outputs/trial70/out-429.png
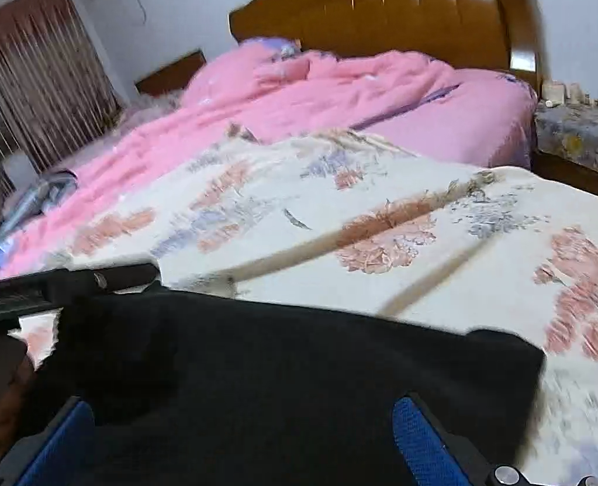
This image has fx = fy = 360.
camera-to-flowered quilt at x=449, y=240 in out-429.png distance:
0.292 m
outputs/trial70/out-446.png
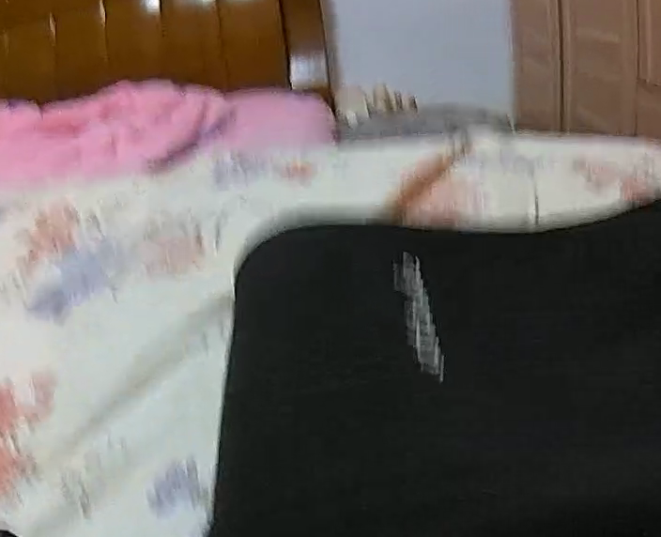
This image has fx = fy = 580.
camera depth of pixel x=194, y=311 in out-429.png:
0.201 m
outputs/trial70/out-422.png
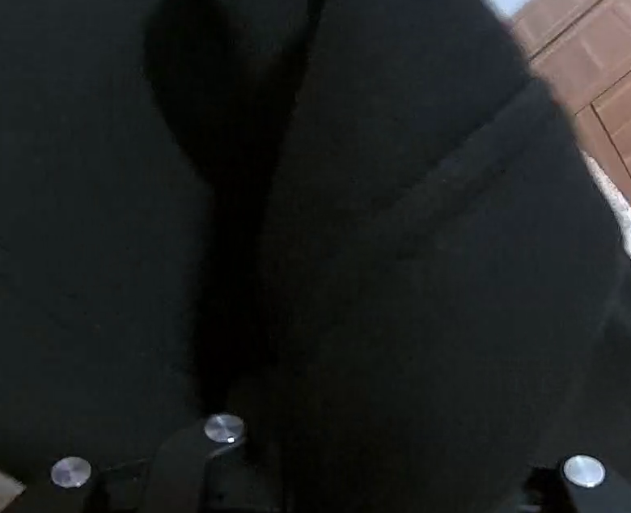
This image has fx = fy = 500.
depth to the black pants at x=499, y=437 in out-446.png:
0.145 m
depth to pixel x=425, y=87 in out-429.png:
1.033 m
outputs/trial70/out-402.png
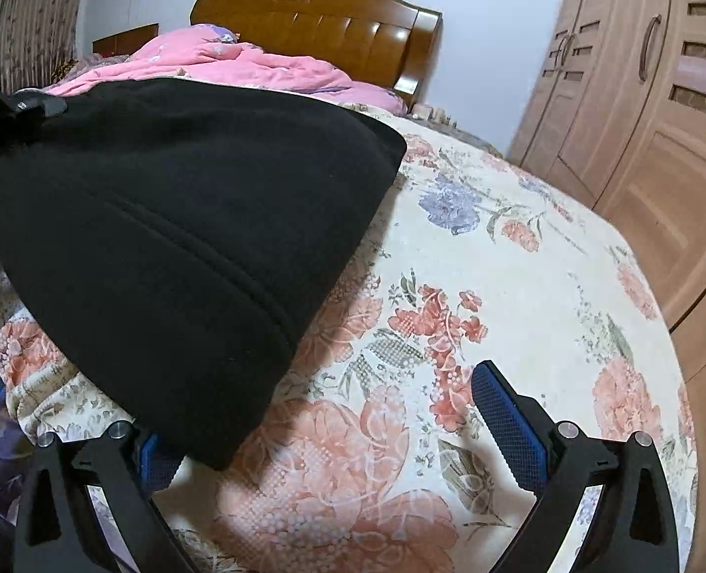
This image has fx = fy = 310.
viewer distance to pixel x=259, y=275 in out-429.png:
0.331 m
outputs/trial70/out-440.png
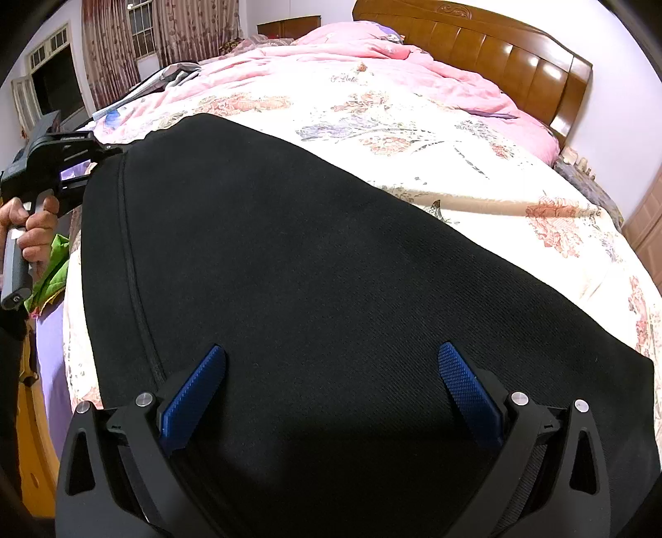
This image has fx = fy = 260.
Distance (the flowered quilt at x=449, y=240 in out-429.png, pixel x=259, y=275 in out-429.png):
0.173 m
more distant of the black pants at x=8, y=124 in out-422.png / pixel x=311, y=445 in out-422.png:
the black pants at x=8, y=124 in out-422.png
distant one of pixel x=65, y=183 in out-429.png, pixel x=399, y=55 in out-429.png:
pixel x=399, y=55 in out-429.png
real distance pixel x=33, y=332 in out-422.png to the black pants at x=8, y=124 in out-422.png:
0.052 m
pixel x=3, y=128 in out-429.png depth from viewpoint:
3.015 m
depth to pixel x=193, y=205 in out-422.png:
0.136 m
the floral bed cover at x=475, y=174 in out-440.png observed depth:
0.218 m
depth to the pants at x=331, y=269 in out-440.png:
0.129 m
